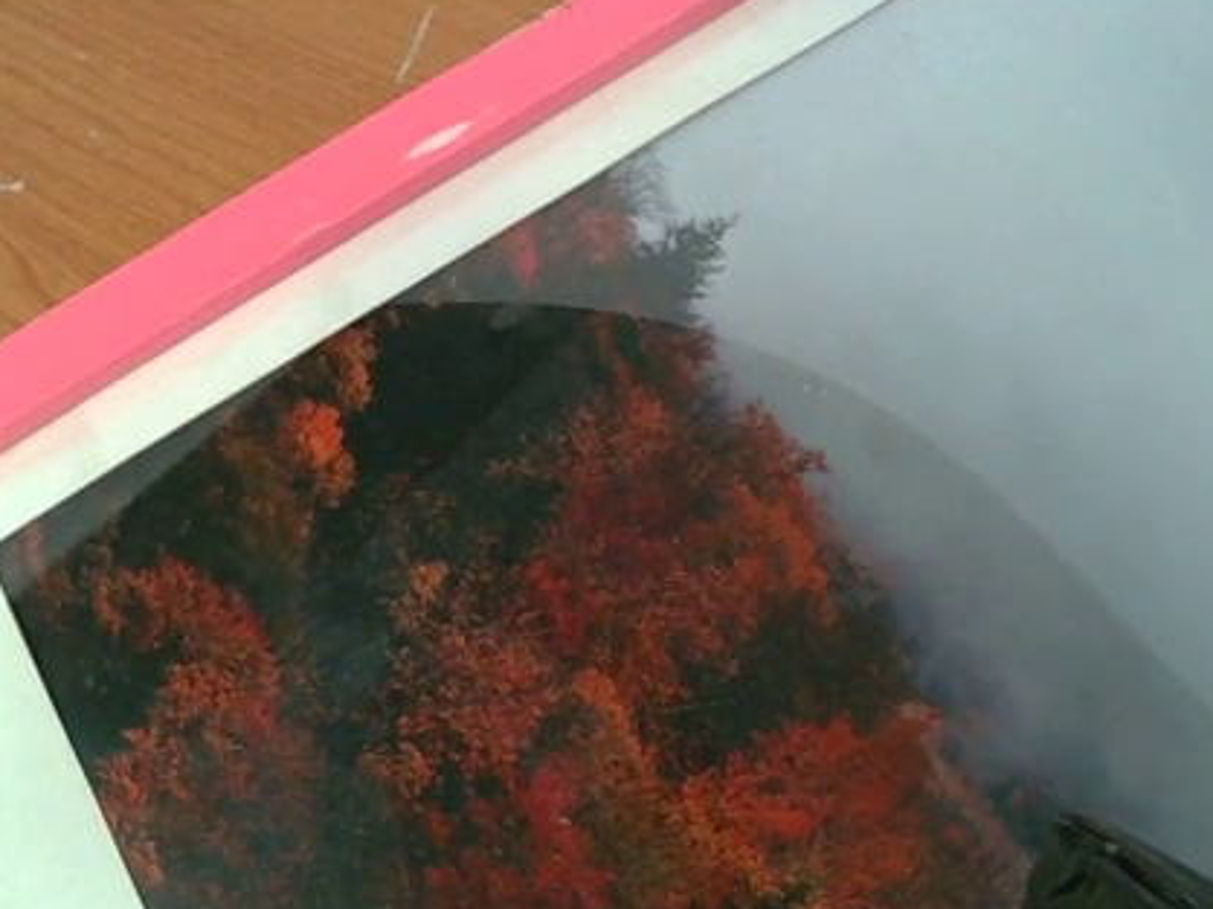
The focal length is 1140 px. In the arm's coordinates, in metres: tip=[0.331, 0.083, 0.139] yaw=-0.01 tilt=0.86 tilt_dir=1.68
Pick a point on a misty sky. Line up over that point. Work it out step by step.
Misty sky: pixel (1057, 210)
Spot straight below the gripper: (564, 883)
Offset right in the picture ≈ 0.108 m
Offset up in the picture ≈ 0.131 m
Picture right, in the arm's axes = (cos(yaw), sin(yaw)) = (cos(-0.01), sin(-0.01)) = (1.000, -0.010)
Picture up, in the arm's axes = (-sin(yaw), cos(yaw)) = (0.010, 1.000)
Move = offset right · picture right + offset up · picture up = 0.108 · (1.000, -0.010) + 0.131 · (0.010, 1.000) = (0.109, 0.130) m
Goal = tip + move = (0.331, 0.083) + (0.109, 0.130) = (0.440, 0.213) m
Distance to move = √(0.109² + 0.130²) = 0.170 m
Already lined up (within 0.02 m)? 0.170 ≥ 0.02, so no
